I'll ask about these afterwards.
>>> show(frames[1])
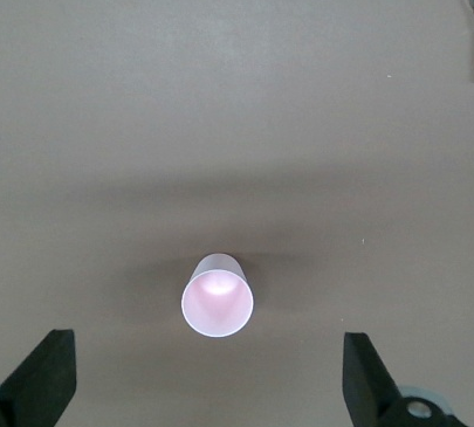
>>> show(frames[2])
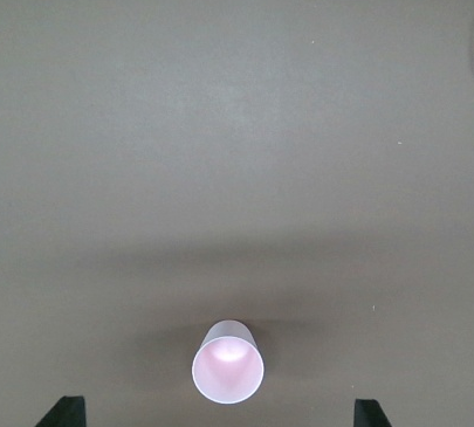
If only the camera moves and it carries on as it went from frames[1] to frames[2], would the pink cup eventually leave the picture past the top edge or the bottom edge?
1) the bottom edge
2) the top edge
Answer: 1
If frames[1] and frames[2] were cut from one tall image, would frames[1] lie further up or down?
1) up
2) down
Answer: 2
